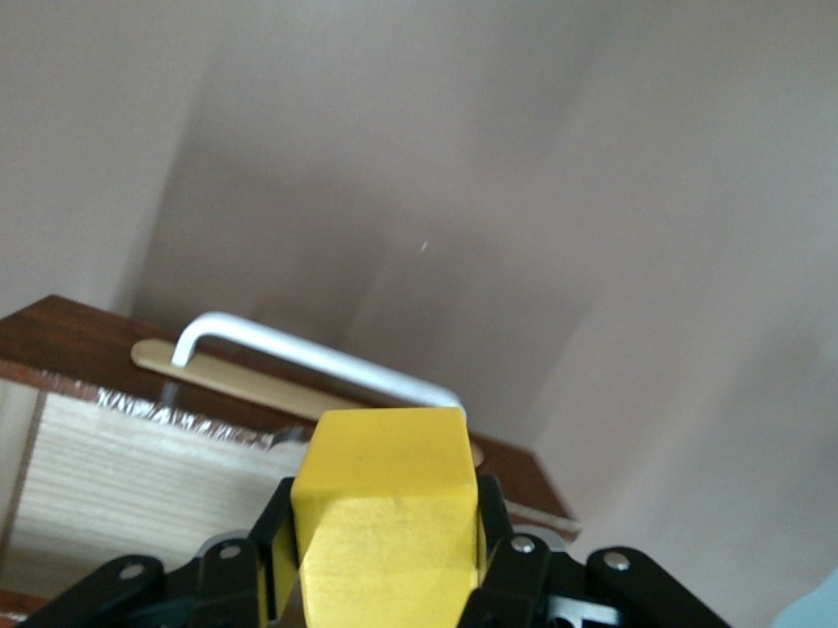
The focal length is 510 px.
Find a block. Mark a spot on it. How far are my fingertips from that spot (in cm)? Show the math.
Where the fingertips would meet: pixel (388, 500), depth ≈ 16.4 cm
Block: pixel (381, 503), depth ≈ 13.0 cm
Forward = object depth − fingertip depth = 13.0 − 16.4 = -3.4 cm
Right of the fingertips ≈ 0.0 cm
Down from the fingertips ≈ -1.2 cm
Total distance = √(forward² + right² + down²) = √((-3.4)² + 0.0² + (-1.2)²) = 3.6 cm
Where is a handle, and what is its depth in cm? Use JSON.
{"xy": [313, 361], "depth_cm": 27.4}
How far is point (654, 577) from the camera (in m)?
0.101
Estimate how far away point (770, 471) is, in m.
0.551
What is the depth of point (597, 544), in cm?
56.1
